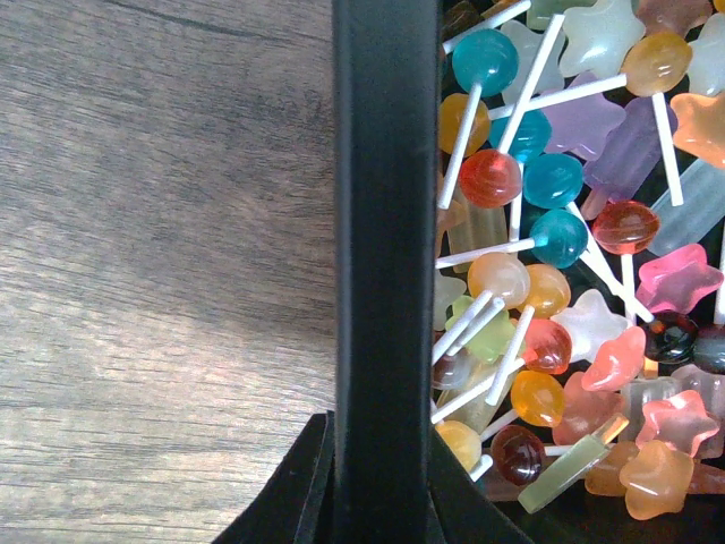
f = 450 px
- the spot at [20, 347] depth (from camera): 12.0 cm
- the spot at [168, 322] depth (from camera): 12.1 cm
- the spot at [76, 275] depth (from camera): 11.8 cm
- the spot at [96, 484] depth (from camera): 12.7 cm
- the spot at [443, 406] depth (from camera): 11.4 cm
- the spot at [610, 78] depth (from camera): 10.6 cm
